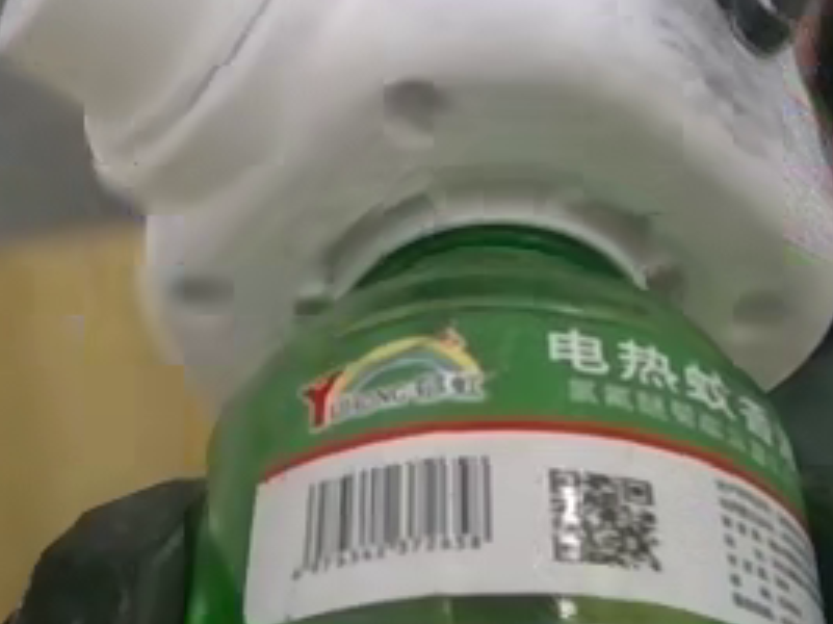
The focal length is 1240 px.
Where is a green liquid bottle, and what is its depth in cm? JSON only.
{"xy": [506, 603], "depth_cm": 6.2}
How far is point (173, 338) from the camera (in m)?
0.105
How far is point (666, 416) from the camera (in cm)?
7.0
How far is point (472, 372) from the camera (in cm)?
6.9
